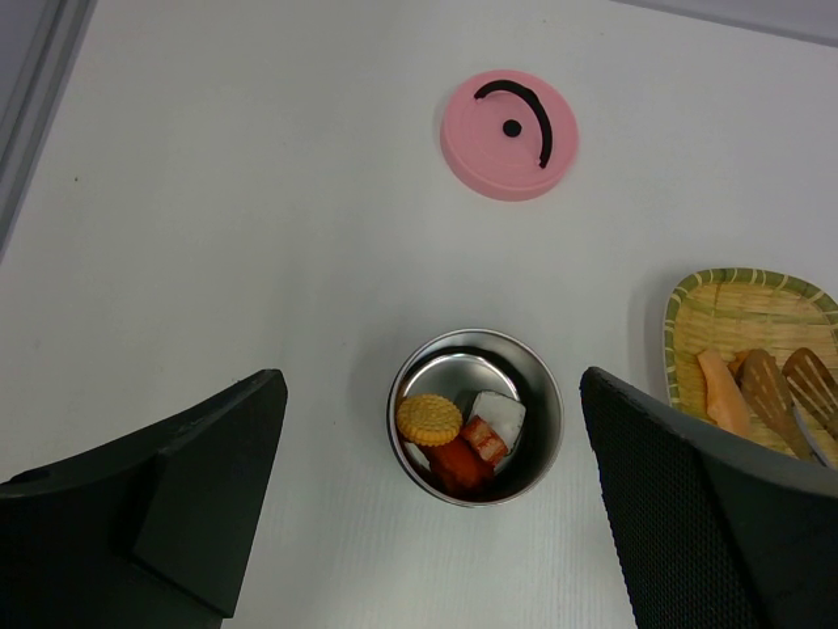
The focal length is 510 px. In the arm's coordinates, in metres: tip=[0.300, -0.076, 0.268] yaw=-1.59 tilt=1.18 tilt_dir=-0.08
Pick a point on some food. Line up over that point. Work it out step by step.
Food: pixel (728, 412)
Going straight down, the gripper lands at: (389, 433)
Gap right in the image ≈ 0.270 m
Gap up in the image ≈ 0.022 m
Image right, in the arm's axes = (cos(yaw), sin(yaw)) = (cos(-1.59), sin(-1.59)) = (-0.019, -1.000)
Image up, in the arm's axes = (-sin(yaw), cos(yaw)) = (1.000, -0.019)
Move = gap right * image right + gap up * image up = 0.270 * (-0.019, -1.000) + 0.022 * (1.000, -0.019) = (0.017, -0.270) m
Goal = tip + move = (0.300, -0.076) + (0.017, -0.270) = (0.317, -0.346) m
Distance to move = sqrt(0.017^2 + (-0.270)^2) = 0.271 m
Lined up before moving (within 0.02 m)? 0.271 >= 0.02, so no
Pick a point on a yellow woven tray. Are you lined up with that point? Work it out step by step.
Yellow woven tray: pixel (731, 311)
Going straight down, the gripper lands at: (389, 433)
Gap right in the image ≈ 0.291 m
Gap up in the image ≈ 0.109 m
Image right, in the arm's axes = (cos(yaw), sin(yaw)) = (cos(-1.59), sin(-1.59)) = (-0.019, -1.000)
Image up, in the arm's axes = (-sin(yaw), cos(yaw)) = (1.000, -0.019)
Move = gap right * image right + gap up * image up = 0.291 * (-0.019, -1.000) + 0.109 * (1.000, -0.019) = (0.103, -0.293) m
Goal = tip + move = (0.300, -0.076) + (0.103, -0.293) = (0.403, -0.369) m
Distance to move = sqrt(0.103^2 + (-0.293)^2) = 0.311 m
Lined up (within 0.02 m)? 0.311 >= 0.02, so no
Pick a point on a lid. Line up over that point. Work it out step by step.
Lid: pixel (511, 134)
Going straight down, the gripper lands at: (389, 433)
Gap right in the image ≈ 0.101 m
Gap up in the image ≈ 0.260 m
Image right, in the arm's axes = (cos(yaw), sin(yaw)) = (cos(-1.59), sin(-1.59)) = (-0.019, -1.000)
Image up, in the arm's axes = (-sin(yaw), cos(yaw)) = (1.000, -0.019)
Move = gap right * image right + gap up * image up = 0.101 * (-0.019, -1.000) + 0.260 * (1.000, -0.019) = (0.258, -0.106) m
Goal = tip + move = (0.300, -0.076) + (0.258, -0.106) = (0.558, -0.182) m
Distance to move = sqrt(0.258^2 + (-0.106)^2) = 0.279 m
Lined up before moving (within 0.02 m)? 0.279 >= 0.02, so no
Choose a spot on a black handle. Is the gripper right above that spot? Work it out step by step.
Black handle: pixel (495, 85)
Going straight down, the gripper lands at: (389, 433)
Gap right in the image ≈ 0.086 m
Gap up in the image ≈ 0.302 m
Image right, in the arm's axes = (cos(yaw), sin(yaw)) = (cos(-1.59), sin(-1.59)) = (-0.019, -1.000)
Image up, in the arm's axes = (-sin(yaw), cos(yaw)) = (1.000, -0.019)
Move = gap right * image right + gap up * image up = 0.086 * (-0.019, -1.000) + 0.302 * (1.000, -0.019) = (0.300, -0.092) m
Goal = tip + move = (0.300, -0.076) + (0.300, -0.092) = (0.600, -0.168) m
Distance to move = sqrt(0.300^2 + (-0.092)^2) = 0.314 m
Lined up (within 0.02 m)? 0.314 >= 0.02, so no
